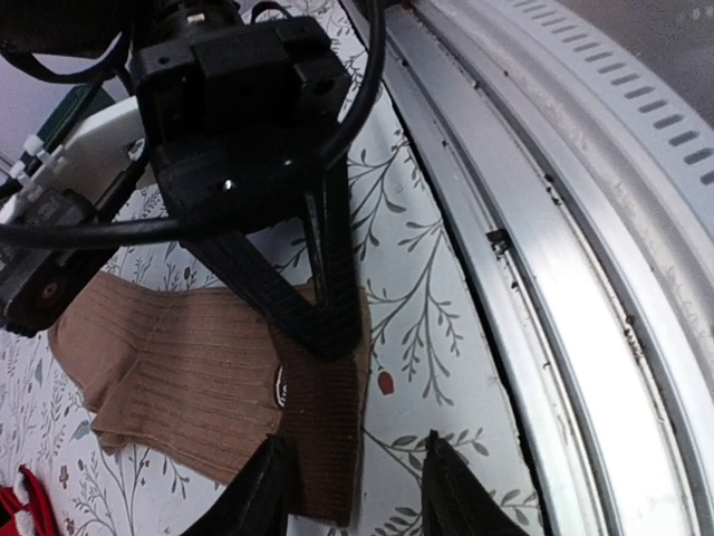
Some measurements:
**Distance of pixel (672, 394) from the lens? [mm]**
Roughly 81 millimeters from the viewpoint.

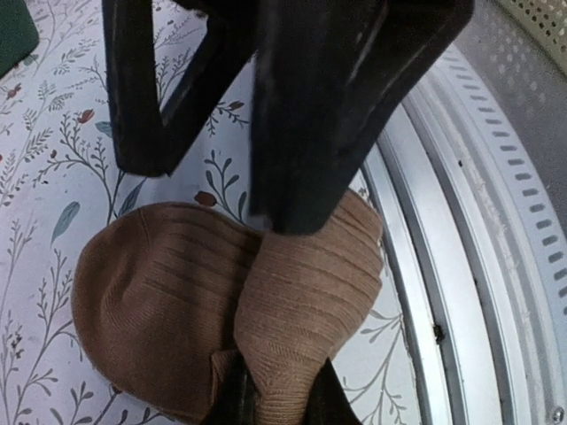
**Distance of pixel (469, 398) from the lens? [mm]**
Roughly 98 millimeters from the viewpoint.

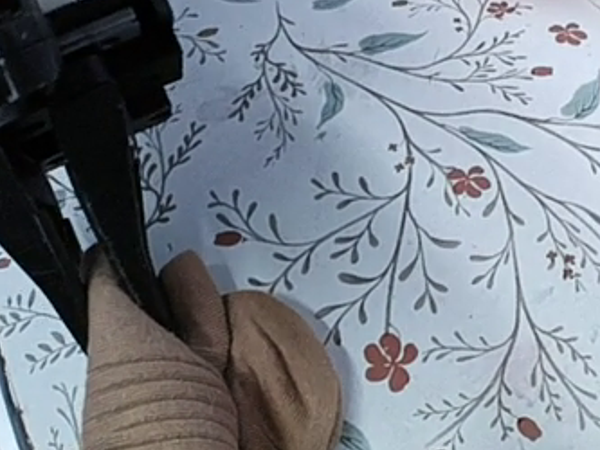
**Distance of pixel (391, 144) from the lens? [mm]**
Roughly 236 millimeters from the viewpoint.

